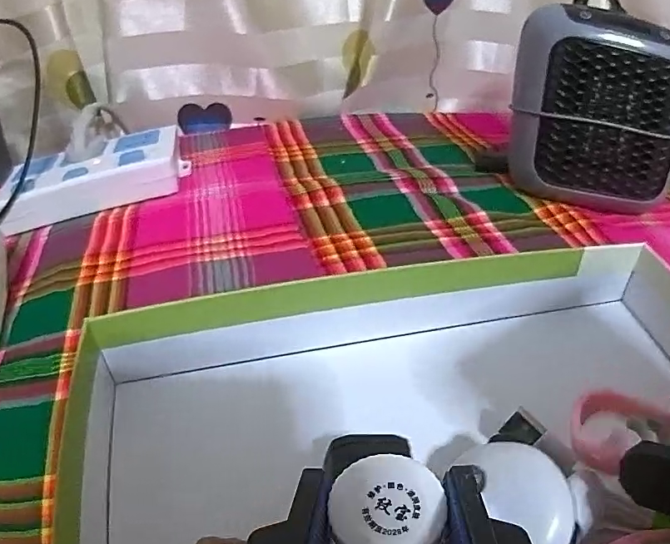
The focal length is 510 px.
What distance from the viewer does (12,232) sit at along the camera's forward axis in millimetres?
305

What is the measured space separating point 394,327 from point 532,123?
0.17 meters

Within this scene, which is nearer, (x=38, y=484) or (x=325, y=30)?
(x=38, y=484)

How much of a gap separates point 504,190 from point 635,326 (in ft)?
0.48

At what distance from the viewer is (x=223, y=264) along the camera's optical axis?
10.20 inches

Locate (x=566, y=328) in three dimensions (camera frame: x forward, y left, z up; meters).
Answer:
(0.211, -0.103, -0.023)

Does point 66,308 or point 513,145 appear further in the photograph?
point 513,145

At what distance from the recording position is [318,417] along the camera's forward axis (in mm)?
176

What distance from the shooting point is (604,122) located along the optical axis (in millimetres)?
272

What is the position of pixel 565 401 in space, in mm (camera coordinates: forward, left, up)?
(178, -89, -48)

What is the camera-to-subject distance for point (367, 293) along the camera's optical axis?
0.19m

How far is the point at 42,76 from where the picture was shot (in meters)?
0.34

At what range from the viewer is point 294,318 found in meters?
0.19

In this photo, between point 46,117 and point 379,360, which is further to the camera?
point 46,117

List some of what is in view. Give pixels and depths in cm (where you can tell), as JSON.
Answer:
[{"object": "white-capped bottle", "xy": [386, 509], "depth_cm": 10.1}, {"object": "white panda toy", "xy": [523, 499], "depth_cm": 11.9}, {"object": "white power strip", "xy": [95, 179], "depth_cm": 30.8}, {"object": "grey mini heater", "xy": [603, 116], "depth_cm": 27.3}, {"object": "blurred pink looped clip", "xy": [603, 408]}]

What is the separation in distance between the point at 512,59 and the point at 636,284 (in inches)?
12.01

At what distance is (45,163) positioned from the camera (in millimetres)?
338

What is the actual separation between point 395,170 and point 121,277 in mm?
191
